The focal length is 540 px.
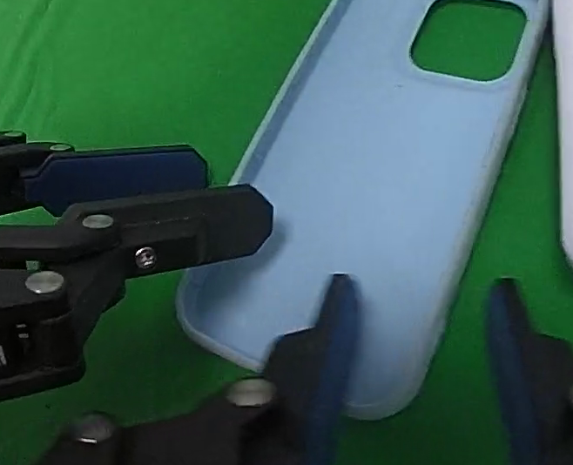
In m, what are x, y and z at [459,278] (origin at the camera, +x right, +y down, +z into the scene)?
(0.044, 0.013, 0.134)

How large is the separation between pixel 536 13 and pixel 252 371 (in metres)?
0.142

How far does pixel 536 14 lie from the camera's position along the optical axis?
0.492 ft

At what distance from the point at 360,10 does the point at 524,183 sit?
0.303 ft

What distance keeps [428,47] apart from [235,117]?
7.2 cm

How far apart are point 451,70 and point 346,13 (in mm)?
50

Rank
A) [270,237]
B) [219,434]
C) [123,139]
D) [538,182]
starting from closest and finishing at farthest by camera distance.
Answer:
[219,434]
[538,182]
[270,237]
[123,139]

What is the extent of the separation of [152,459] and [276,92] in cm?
13.8

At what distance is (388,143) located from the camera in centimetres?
15.9

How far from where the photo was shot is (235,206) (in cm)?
13.8

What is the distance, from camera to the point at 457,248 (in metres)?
0.135

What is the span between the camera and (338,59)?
0.179 metres

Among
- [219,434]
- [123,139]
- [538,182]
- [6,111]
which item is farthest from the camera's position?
[6,111]

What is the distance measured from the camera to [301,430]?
0.082 meters

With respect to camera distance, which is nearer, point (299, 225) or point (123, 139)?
point (299, 225)

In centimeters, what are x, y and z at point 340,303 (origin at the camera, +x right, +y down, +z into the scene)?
(1.2, 1.6, 11.7)

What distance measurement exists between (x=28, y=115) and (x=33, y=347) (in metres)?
0.193

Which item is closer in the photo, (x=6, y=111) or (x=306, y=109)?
(x=306, y=109)

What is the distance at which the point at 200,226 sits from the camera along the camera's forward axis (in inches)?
5.05

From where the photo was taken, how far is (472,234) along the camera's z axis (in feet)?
0.446

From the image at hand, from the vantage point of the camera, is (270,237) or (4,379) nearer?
(4,379)

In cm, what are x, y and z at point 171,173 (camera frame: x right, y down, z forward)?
(-3.6, -1.7, 16.3)

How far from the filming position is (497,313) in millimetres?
107
